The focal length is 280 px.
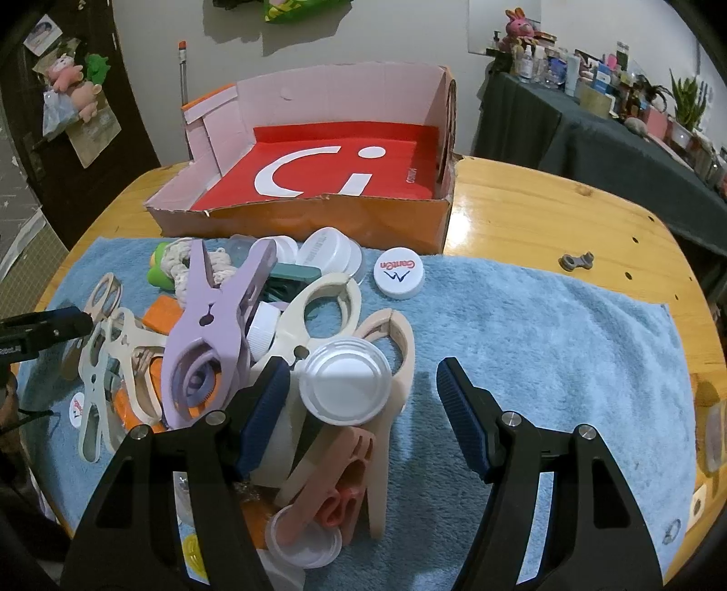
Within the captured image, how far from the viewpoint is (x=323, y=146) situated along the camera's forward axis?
0.323 m

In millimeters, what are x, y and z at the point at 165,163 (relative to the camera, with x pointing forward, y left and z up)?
(1300, 1218, 784)

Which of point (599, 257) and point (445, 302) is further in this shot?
point (599, 257)

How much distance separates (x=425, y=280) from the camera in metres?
0.174

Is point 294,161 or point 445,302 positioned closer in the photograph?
point 445,302

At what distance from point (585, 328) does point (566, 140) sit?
46.6 centimetres

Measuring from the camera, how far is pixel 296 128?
1.058 feet

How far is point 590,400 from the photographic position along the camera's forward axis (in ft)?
0.374

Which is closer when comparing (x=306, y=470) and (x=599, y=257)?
(x=306, y=470)

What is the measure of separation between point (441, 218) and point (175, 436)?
0.167m

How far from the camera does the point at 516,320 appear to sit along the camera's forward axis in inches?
6.06

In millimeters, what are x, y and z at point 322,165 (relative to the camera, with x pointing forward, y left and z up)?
(288, 43, 138)

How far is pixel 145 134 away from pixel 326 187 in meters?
1.736

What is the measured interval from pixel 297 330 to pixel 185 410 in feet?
0.216

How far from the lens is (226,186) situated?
28.0 cm

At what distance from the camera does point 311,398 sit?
0.356 feet

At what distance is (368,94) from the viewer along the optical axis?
0.274 metres

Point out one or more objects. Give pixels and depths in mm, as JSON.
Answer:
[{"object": "purple clip", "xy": [209, 328], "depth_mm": 106}, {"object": "round white lid", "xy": [346, 387], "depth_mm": 111}, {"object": "cardboard box", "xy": [318, 218], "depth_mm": 174}, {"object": "cream clip", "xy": [318, 309], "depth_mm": 168}, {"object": "wooden table", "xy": [568, 218], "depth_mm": 225}]
